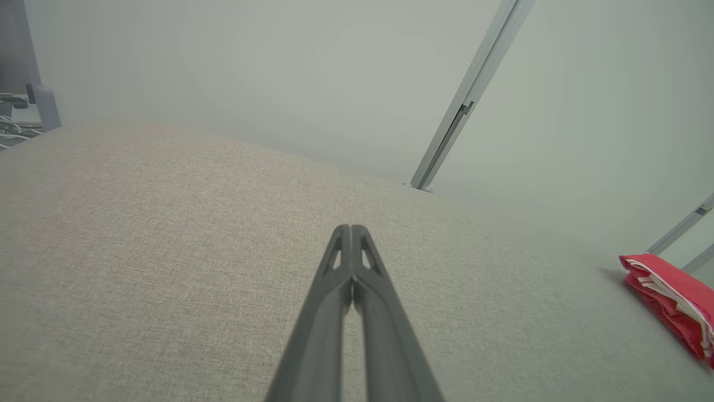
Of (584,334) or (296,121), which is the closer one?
(584,334)

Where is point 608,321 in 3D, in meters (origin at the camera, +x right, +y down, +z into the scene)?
(0.337, 0.147, 0.349)

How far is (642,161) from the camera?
2.660ft

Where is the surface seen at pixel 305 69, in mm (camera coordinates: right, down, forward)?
(-121, -332, 623)

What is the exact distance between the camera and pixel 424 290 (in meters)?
0.278

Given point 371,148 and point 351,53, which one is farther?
point 371,148

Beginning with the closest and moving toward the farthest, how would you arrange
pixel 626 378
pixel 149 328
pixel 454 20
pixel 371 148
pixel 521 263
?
pixel 149 328 → pixel 626 378 → pixel 521 263 → pixel 454 20 → pixel 371 148

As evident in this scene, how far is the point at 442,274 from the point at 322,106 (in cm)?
53.0

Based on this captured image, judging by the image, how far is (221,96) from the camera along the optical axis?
643 millimetres

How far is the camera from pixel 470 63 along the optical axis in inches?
25.30

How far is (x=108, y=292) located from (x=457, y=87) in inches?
29.34

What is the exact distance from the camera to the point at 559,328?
0.987 feet

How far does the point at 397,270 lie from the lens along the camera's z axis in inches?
11.28

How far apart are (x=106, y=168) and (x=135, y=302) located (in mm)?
188

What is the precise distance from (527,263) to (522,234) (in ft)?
0.326

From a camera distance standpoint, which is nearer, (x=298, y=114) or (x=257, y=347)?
(x=257, y=347)

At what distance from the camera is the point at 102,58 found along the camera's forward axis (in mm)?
575

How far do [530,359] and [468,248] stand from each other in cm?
14.9

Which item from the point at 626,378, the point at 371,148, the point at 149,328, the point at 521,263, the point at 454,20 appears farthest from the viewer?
the point at 371,148

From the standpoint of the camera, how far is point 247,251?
24.8 centimetres

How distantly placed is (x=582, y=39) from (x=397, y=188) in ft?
2.051

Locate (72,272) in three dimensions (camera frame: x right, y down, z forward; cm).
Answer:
(-20.6, 4.3, 18.5)

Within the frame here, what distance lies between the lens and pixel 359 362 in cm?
19.8
